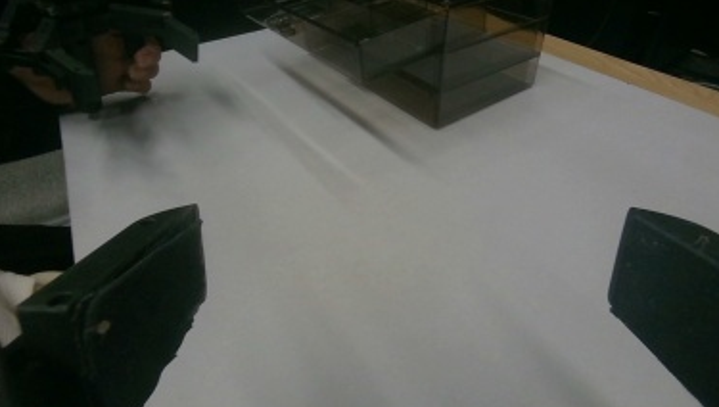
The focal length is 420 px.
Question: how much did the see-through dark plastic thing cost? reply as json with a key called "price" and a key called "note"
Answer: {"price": null, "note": "can't tell the price from a photo"}

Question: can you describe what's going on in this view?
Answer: a pale work surface fills most of the view, with a smoky see-through plastic organizer standing near the back. two dark gripper jaws poke in from the lower left and right, and there's a hand by another dark gripper-like thing at the upper left. the area between the jaws looks empty.

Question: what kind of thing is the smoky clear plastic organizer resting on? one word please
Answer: table

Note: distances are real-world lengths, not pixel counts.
Question: distance between point <146, 179> and point <14, 288>?
Answer: 4.9 inches.

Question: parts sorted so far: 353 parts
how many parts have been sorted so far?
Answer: 353 parts

